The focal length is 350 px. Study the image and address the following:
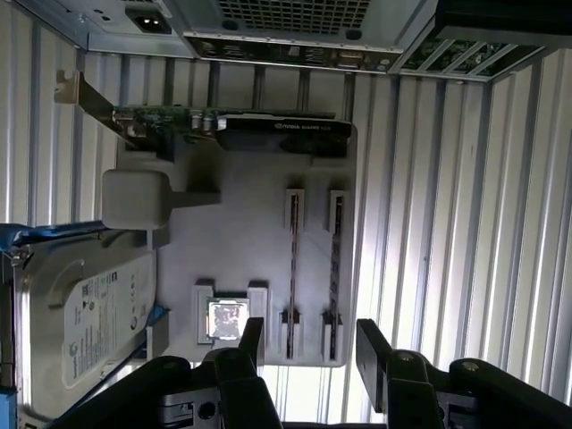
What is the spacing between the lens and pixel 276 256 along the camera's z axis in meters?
0.306

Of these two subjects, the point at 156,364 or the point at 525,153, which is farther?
the point at 525,153

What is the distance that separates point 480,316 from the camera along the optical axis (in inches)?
12.41

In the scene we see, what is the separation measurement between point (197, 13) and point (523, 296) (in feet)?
1.135

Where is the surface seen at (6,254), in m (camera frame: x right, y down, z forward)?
(-0.129, 0.017, 0.160)

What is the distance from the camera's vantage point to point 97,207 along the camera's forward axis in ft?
1.031

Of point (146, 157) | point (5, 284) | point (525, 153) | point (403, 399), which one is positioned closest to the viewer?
point (403, 399)

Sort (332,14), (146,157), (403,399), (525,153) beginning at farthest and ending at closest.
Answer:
(525,153) → (146,157) → (332,14) → (403,399)

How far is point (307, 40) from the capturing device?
244 millimetres

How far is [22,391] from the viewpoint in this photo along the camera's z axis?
167 millimetres

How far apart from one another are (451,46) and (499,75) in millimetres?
71

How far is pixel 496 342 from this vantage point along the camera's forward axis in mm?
317

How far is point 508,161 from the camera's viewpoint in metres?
0.304

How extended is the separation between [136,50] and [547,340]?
1.452 ft

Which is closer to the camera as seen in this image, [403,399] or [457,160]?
[403,399]

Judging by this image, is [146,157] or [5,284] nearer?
[5,284]

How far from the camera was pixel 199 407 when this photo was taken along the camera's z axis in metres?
0.097

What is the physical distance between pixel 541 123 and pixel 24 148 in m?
0.454

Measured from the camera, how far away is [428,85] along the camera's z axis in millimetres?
300

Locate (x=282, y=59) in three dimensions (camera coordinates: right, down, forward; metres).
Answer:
(-0.003, -0.127, 0.281)

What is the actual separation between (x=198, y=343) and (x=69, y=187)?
18.1 centimetres

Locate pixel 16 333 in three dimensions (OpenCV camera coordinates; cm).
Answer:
(-12.8, 5.5, 16.5)

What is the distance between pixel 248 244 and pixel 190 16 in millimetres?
175
